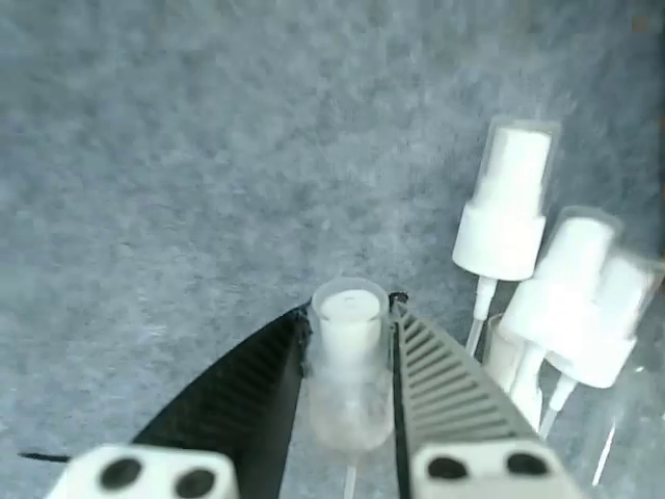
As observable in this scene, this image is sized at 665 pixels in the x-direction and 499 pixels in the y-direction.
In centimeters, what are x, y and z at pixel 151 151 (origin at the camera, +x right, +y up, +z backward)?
(-5.4, 2.9, -14.1)

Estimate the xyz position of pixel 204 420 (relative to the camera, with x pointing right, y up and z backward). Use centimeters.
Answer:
(-2.4, -3.2, -8.8)

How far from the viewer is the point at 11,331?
0.18 m

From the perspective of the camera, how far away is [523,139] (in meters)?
0.12

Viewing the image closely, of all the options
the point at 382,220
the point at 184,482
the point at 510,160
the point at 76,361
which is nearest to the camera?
the point at 184,482

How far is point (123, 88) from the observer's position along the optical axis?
0.13m

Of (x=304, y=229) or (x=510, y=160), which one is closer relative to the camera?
(x=510, y=160)

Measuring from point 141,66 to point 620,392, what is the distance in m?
0.19

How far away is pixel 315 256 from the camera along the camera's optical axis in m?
0.15

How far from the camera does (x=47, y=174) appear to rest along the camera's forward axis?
0.15 metres

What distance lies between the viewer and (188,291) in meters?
0.16

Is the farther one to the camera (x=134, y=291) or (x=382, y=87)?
(x=134, y=291)

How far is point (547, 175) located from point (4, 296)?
0.19 metres

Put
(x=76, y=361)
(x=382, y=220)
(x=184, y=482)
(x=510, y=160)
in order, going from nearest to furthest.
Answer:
1. (x=184, y=482)
2. (x=510, y=160)
3. (x=382, y=220)
4. (x=76, y=361)

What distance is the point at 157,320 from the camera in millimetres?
171

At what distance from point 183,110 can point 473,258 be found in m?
0.09

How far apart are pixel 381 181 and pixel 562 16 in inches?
2.43

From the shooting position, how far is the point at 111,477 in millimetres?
72

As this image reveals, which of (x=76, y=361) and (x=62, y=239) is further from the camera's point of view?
(x=76, y=361)

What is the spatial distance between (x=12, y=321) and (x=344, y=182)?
136 millimetres

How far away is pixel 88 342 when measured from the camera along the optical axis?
0.18 meters

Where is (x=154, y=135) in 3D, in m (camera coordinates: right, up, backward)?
(-0.053, 0.034, -0.139)

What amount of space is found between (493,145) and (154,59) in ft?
0.31
